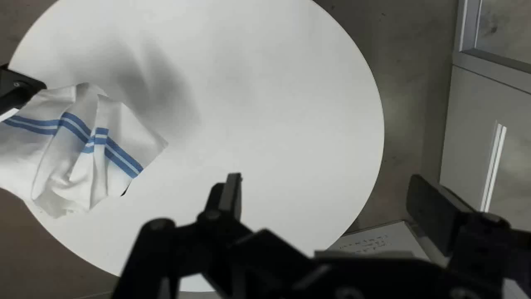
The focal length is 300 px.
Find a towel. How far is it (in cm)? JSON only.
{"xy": [80, 146], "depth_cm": 45.8}
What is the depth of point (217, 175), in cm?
76.5
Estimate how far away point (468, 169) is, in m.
1.536
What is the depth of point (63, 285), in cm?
197.8
